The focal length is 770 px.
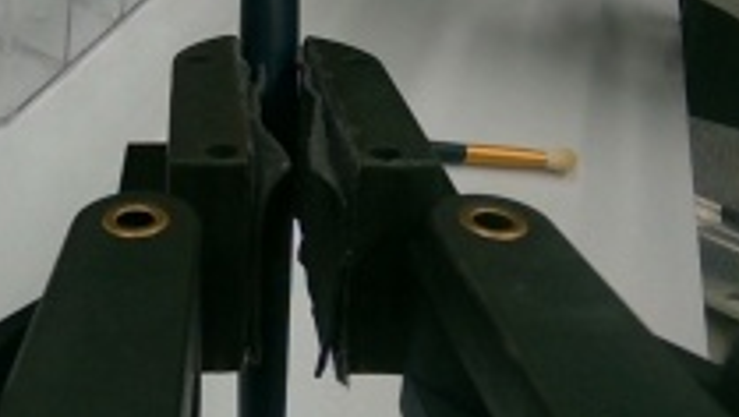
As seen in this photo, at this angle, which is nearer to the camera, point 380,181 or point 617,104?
point 380,181

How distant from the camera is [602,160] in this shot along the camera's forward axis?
1.124ft

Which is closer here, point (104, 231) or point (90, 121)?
point (104, 231)

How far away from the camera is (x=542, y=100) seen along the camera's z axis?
0.361m

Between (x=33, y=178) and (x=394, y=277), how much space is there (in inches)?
7.64

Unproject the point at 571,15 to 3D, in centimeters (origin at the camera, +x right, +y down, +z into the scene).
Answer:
(10.4, -10.3, 42.4)

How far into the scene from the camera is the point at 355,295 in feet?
0.272

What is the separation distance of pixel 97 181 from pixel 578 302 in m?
0.209

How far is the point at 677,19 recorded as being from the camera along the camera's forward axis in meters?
0.457

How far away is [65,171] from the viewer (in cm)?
24.5

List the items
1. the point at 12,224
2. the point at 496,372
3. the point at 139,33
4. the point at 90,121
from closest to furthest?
the point at 496,372, the point at 12,224, the point at 90,121, the point at 139,33

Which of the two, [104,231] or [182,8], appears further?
[182,8]

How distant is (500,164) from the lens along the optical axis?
317mm

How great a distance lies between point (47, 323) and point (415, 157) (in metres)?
0.040

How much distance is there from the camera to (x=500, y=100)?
0.351 metres

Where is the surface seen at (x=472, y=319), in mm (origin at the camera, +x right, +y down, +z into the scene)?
(8, 9, 69)

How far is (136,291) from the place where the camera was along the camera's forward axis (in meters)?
0.063

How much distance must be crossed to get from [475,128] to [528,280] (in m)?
0.265

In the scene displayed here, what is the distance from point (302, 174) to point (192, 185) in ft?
0.068

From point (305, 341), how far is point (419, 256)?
160 mm

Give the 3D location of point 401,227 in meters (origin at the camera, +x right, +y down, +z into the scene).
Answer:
(0.003, 0.002, 0.081)

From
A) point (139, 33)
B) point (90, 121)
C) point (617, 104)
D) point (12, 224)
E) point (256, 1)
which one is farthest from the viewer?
point (617, 104)

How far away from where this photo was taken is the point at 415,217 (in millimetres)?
81
